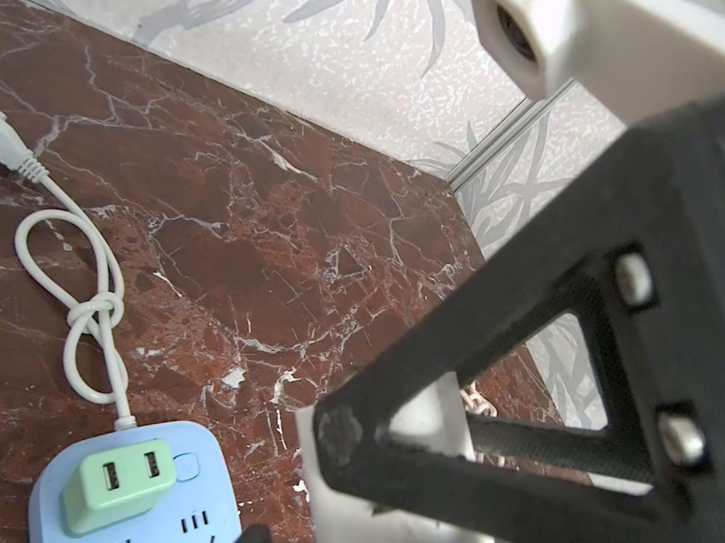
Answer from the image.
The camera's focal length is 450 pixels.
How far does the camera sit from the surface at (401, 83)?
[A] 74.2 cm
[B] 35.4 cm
A
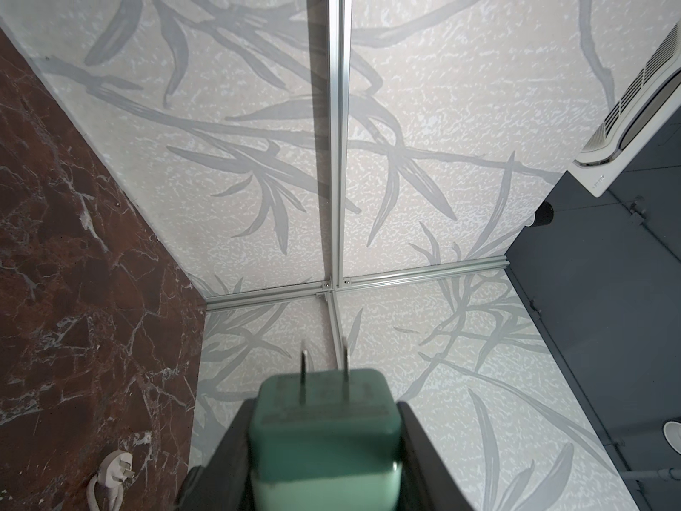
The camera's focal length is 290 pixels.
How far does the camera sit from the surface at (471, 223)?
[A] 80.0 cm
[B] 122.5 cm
A
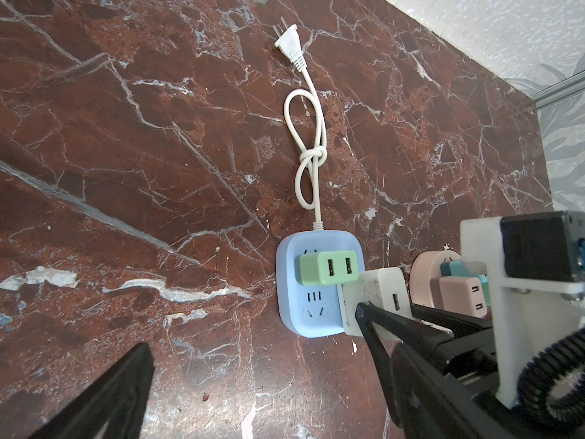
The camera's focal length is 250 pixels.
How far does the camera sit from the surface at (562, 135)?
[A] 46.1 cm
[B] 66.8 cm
B
